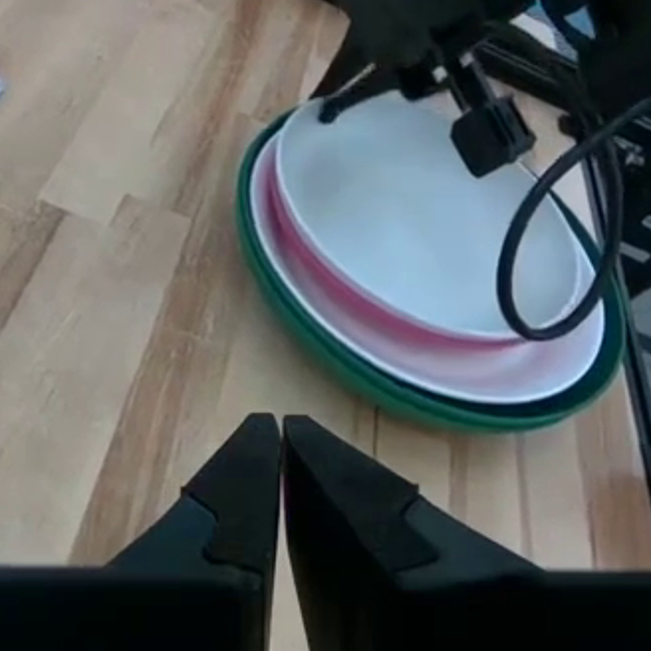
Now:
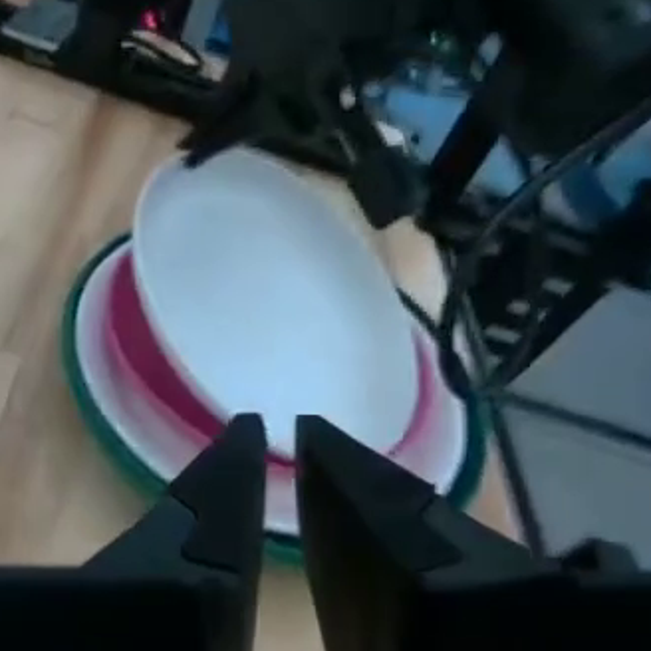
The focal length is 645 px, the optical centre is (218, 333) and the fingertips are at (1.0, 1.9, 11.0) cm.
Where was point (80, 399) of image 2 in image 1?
[254, 254]
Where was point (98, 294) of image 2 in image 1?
[261, 182]
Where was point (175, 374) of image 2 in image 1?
[322, 263]
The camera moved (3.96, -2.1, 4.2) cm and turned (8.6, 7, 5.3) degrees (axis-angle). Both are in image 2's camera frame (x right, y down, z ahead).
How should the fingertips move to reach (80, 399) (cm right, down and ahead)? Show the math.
Same point in image 1: (254, 254)
Lens distortion: small
With the camera's turn undone = (254, 254) rotated by (-8.6, -7, -5.3) degrees = (172, 352)
Parallax in x = 172 − 80 = 92 px
Pixels from centre = 172 − 218 = -46 px
Depth = (focal length × move right − pixels from centre × move ahead) ÷ parallax = (645 × 3.96 − (-46) × 4.2) ÷ 92 = (2554.2 − (-193.2)) ÷ 92 = 2747.4 ÷ 92 = 29.9 cm
Right of the camera = (x − centre x) × depth ÷ focal length = (80 − 218) × 29.9 ÷ 645 = -6.4 cm
Down from the camera = (y − centre y) × depth ÷ focal length = (399 − 333) × 29.9 ÷ 645 = 3.1 cm
Offset = (right, down, depth) − fingertips = (-6.4, 3.1, 29.9) − (1.0, 1.9, 11.0) = (-7.4, 1.2, 18.9) cm
Between the fingers? no
